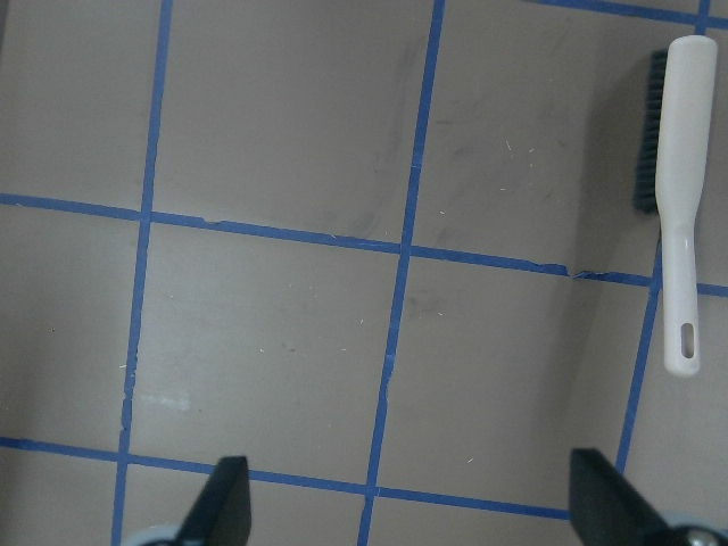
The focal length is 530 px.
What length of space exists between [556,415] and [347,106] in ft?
1.162

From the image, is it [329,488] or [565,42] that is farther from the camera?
[329,488]

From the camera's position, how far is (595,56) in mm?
474

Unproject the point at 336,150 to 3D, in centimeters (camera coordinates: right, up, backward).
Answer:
(-2.7, 11.4, -48.5)

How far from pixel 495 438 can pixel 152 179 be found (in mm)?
408

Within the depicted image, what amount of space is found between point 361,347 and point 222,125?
24.3 centimetres

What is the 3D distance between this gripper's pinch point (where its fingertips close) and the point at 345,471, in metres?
0.384

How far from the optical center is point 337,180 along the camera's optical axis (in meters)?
0.488

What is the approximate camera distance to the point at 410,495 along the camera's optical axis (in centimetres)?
52.0

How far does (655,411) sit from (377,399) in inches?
10.61

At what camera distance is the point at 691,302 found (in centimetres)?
42.1

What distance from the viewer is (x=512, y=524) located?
20.57 inches

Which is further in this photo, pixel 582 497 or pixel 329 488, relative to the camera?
pixel 329 488

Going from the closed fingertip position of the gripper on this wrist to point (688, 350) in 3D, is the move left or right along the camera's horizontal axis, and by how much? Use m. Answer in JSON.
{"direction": "right", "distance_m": 0.244}

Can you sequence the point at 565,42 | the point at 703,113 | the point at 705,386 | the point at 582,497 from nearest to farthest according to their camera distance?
the point at 582,497 → the point at 703,113 → the point at 565,42 → the point at 705,386

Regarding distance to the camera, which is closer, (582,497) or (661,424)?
(582,497)

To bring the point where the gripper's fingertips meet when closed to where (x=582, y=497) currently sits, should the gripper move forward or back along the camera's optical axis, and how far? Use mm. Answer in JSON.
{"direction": "back", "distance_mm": 24}

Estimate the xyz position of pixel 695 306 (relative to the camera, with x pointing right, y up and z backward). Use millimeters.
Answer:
(264, -25, -421)

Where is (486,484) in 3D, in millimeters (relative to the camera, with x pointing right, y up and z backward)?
(119, -205, -518)

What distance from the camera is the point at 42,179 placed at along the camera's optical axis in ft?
1.609

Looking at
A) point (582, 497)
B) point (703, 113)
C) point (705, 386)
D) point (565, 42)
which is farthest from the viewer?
point (705, 386)

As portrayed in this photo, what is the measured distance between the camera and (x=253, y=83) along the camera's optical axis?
1.573 ft

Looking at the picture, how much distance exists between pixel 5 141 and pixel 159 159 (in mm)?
145

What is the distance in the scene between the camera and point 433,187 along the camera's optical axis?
1.601 feet

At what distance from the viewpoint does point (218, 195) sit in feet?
1.609

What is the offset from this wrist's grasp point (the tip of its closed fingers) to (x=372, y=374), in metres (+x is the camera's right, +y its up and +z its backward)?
(-0.005, -0.038, -0.347)

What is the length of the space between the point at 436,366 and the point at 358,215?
0.531 feet
